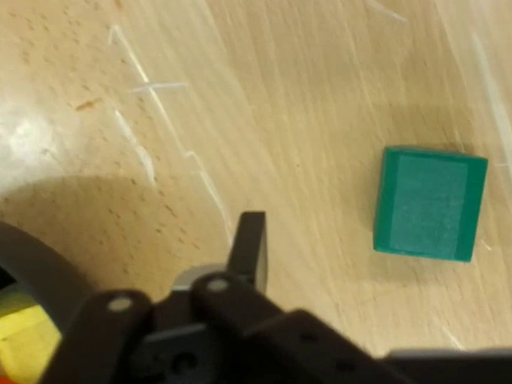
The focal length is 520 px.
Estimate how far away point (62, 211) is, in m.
0.239
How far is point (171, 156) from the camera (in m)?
0.230
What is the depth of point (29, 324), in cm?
20.4
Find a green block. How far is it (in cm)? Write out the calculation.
Location: (430, 180)
Opposite edges: (423, 256), (436, 151)
Apparent span = sqrt((436 - 423)^2 + (256 - 151)^2) = 106 px
Physical span: about 4.1 cm
Distance = focal length * physical span / apparent span = 520 * 4.1 / 106 = 20.1 cm
